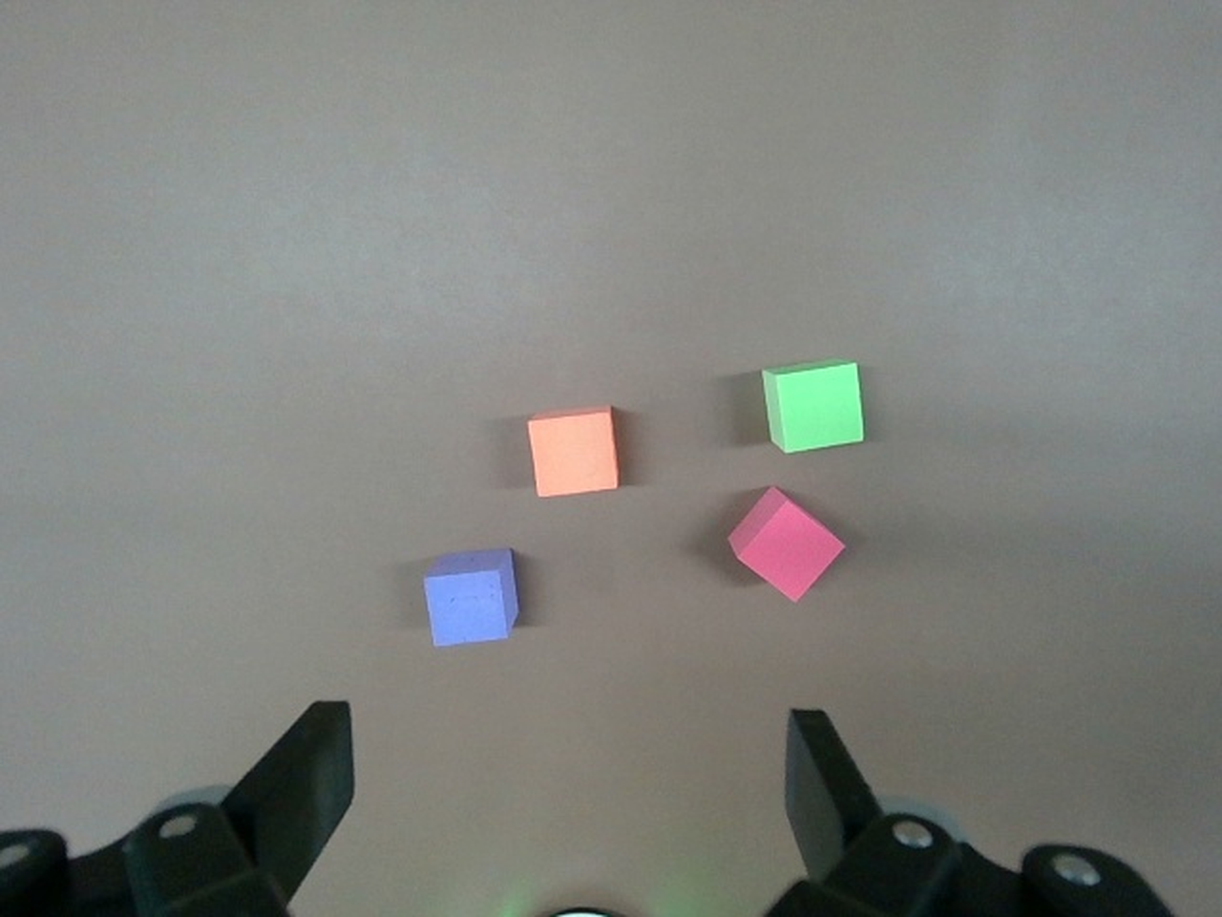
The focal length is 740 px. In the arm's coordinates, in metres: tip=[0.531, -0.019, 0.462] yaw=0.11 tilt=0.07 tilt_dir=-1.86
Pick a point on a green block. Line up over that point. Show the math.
Green block: pixel (812, 400)
Going straight down, the gripper lands at: (618, 466)
Error right in the picture ≈ 0.147 m
Error up in the picture ≈ 0.048 m
Picture right, in the arm's axes = (cos(yaw), sin(yaw)) = (cos(0.11), sin(0.11)) = (0.994, 0.110)
Picture up, in the arm's axes = (-sin(yaw), cos(yaw)) = (-0.110, 0.994)
Move = error right * picture right + error up * picture up = 0.147 * (0.994, 0.110) + 0.048 * (-0.110, 0.994) = (0.141, 0.064) m
Goal = tip + move = (0.531, -0.019) + (0.141, 0.064) = (0.672, 0.045) m
Distance to move = sqrt(0.141^2 + 0.064^2) = 0.155 m
Lined up already (within 0.02 m)? 0.155 >= 0.02, so no
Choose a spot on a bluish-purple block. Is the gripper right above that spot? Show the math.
Bluish-purple block: pixel (468, 587)
Going straight down, the gripper lands at: (618, 466)
Error right in the picture ≈ -0.121 m
Error up in the picture ≈ -0.096 m
Picture right, in the arm's axes = (cos(yaw), sin(yaw)) = (cos(0.11), sin(0.11)) = (0.994, 0.110)
Picture up, in the arm's axes = (-sin(yaw), cos(yaw)) = (-0.110, 0.994)
Move = error right * picture right + error up * picture up = -0.121 * (0.994, 0.110) + (-0.096) * (-0.110, 0.994) = (-0.110, -0.109) m
Goal = tip + move = (0.531, -0.019) + (-0.110, -0.109) = (0.421, -0.128) m
Distance to move = sqrt((-0.110)^2 + (-0.109)^2) = 0.155 m
Lined up (within 0.02 m)? 0.155 >= 0.02, so no
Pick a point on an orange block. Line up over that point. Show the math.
Orange block: pixel (569, 440)
Going straight down, the gripper lands at: (618, 466)
Error right in the picture ≈ -0.036 m
Error up in the picture ≈ 0.021 m
Picture right, in the arm's axes = (cos(yaw), sin(yaw)) = (cos(0.11), sin(0.11)) = (0.994, 0.110)
Picture up, in the arm's axes = (-sin(yaw), cos(yaw)) = (-0.110, 0.994)
Move = error right * picture right + error up * picture up = -0.036 * (0.994, 0.110) + 0.021 * (-0.110, 0.994) = (-0.038, 0.017) m
Goal = tip + move = (0.531, -0.019) + (-0.038, 0.017) = (0.493, -0.002) m
Distance to move = sqrt((-0.038)^2 + 0.017^2) = 0.042 m
Lined up already (within 0.02 m)? 0.042 >= 0.02, so no
